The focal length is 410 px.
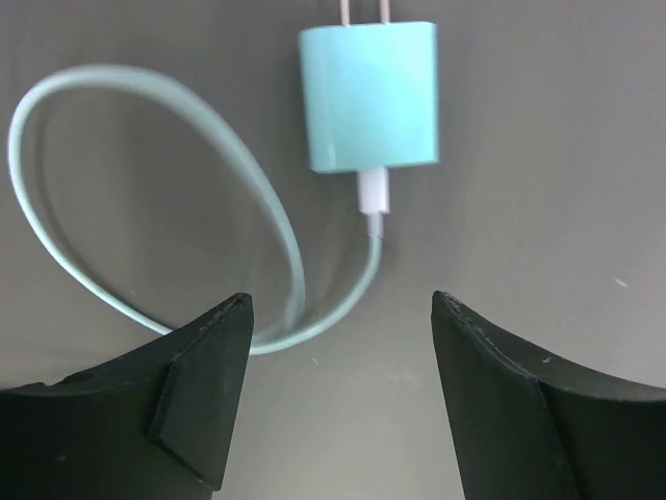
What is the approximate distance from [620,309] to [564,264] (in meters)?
0.043

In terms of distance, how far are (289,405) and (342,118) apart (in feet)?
0.417

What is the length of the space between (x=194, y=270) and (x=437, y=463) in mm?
155

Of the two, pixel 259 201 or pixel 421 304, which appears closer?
pixel 259 201

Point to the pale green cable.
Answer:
[104, 75]

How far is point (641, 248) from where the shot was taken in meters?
0.186

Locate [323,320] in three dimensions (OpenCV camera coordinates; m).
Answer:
(-0.006, 0.029, 0.172)

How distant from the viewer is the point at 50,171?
0.460 feet

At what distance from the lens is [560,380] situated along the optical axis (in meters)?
0.070

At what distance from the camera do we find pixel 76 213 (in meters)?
0.145

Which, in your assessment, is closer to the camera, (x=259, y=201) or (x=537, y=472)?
(x=537, y=472)

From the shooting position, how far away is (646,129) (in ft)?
0.553

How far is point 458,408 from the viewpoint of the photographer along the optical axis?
0.373ft

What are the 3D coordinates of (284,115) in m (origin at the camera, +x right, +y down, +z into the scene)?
(-0.019, -0.049, 0.146)

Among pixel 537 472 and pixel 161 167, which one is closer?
pixel 537 472

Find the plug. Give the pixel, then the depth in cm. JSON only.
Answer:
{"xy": [369, 96], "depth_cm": 12.3}

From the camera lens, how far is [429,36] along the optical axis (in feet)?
0.404

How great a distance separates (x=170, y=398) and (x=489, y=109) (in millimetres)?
146

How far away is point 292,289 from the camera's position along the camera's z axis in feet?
0.545
